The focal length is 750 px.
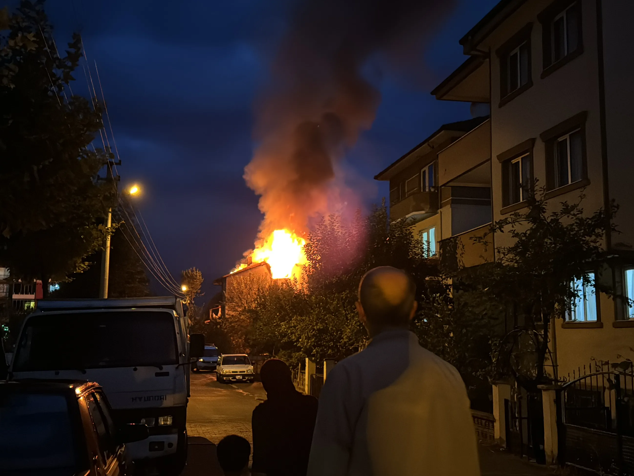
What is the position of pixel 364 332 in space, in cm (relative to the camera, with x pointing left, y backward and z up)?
(-115, -1822, -228)

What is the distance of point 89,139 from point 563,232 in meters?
9.94

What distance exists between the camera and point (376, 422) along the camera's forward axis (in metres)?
2.34

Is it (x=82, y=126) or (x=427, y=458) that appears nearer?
(x=427, y=458)

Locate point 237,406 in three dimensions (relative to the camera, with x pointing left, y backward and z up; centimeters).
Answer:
(234, -2209, -494)

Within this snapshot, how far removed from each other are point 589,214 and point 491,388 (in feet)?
13.0

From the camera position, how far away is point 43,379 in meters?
5.27

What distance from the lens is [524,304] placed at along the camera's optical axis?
10.8m

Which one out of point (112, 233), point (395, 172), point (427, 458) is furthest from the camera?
point (395, 172)

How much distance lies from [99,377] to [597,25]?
37.7 feet

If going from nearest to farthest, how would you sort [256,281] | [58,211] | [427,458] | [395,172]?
[427,458] < [58,211] < [395,172] < [256,281]

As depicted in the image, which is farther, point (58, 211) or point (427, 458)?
point (58, 211)

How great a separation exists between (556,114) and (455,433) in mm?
14917

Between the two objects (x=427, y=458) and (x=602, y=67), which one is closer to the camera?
(x=427, y=458)

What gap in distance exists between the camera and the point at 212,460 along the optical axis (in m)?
11.8

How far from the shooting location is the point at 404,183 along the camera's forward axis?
32.2m

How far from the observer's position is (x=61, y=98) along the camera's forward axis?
15.7 metres

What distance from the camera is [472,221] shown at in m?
26.2

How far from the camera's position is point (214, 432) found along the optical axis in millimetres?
15524

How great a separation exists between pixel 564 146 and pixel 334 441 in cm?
1510

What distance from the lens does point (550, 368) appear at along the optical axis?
17.4 m

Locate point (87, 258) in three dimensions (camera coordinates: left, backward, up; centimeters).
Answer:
(1241, -4074, -109)

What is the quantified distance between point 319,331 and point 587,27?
12026 millimetres
